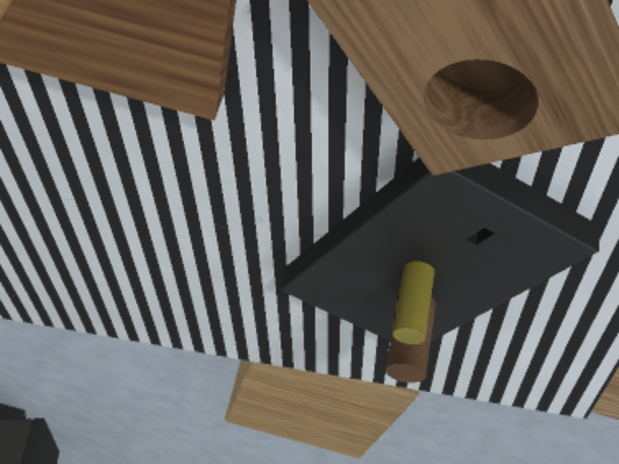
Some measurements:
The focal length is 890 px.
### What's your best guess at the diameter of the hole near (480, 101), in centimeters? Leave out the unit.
2.8

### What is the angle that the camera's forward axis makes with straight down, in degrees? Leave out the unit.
56

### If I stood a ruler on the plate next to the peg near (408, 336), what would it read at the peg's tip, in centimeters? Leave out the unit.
2.6

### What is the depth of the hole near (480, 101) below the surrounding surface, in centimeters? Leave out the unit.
1.8

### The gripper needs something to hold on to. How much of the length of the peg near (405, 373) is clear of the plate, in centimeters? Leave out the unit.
2.8

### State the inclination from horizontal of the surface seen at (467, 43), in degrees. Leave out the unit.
0

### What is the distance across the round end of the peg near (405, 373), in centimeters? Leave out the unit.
1.4

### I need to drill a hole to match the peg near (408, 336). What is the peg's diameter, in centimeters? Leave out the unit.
1.0

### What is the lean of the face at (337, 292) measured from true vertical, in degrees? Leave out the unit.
90

